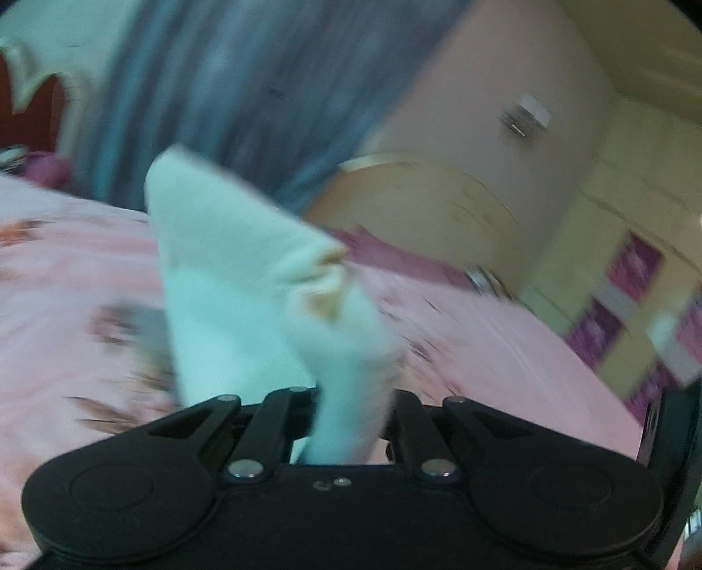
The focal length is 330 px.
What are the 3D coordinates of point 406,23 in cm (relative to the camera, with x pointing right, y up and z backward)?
(31.0, 136.6, -117.7)

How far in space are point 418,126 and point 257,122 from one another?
83.8 centimetres

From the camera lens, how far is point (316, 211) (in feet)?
5.290

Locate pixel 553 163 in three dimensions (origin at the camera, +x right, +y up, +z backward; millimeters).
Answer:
(1590, 1022, -1950)

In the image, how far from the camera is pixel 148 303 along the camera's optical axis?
0.941ft

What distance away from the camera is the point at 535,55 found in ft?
4.707

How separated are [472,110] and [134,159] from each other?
1798 mm

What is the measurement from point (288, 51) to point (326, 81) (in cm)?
24.0

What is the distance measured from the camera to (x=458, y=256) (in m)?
2.077

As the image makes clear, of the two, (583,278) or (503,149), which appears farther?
(583,278)

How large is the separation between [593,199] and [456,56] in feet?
5.729

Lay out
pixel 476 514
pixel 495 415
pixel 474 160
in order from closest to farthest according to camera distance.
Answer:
pixel 476 514 → pixel 495 415 → pixel 474 160

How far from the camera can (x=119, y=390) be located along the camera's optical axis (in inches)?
7.66

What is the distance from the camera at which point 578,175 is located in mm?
2096

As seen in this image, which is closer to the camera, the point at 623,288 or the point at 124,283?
the point at 124,283

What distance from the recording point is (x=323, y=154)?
1.460 m

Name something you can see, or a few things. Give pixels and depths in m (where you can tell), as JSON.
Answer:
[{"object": "pink bed sheet", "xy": [505, 351], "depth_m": 0.591}, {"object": "pale cream garment", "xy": [246, 281]}]

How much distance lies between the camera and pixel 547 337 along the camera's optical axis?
78.7 centimetres
